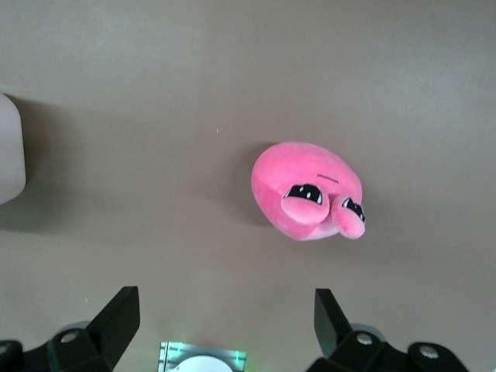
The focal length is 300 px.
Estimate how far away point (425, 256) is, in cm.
61.3
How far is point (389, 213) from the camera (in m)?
0.588
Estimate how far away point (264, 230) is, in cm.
59.5
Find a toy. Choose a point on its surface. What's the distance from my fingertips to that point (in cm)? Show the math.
Where the fingertips would meet: at (230, 296), depth ≈ 16.4 cm
Toy: at (307, 191), depth ≈ 39.5 cm
Forward = object depth - fingertip depth = 39.5 - 16.4 = 23.1 cm
Right of the fingertips ≈ 8.6 cm
Down from the fingertips ≈ -5.4 cm
Distance = √(forward² + right² + down²) = √(23.1² + 8.6² + (-5.4)²) = 25.2 cm
